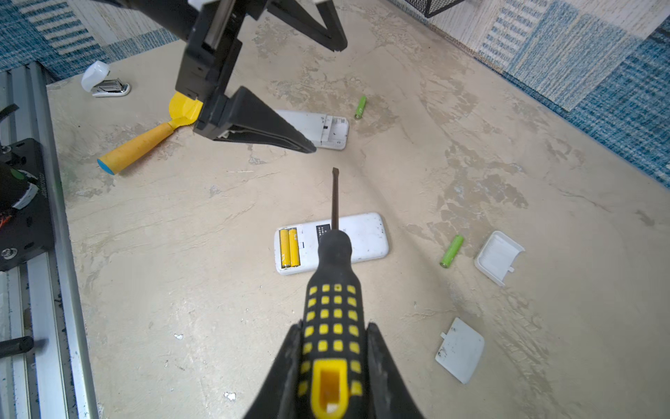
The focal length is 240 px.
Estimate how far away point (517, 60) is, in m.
0.439
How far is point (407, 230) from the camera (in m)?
0.305
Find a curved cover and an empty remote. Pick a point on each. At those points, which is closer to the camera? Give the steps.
Curved cover: at (498, 256), depth ≈ 28.6 cm
Empty remote: at (332, 132), depth ≈ 36.5 cm
Compare the depths: 28.6 < 36.5
Answer: curved cover
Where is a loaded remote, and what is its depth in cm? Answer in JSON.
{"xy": [362, 239], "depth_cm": 28.0}
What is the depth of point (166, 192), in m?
0.330
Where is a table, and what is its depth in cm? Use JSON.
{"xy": [254, 345], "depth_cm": 24.8}
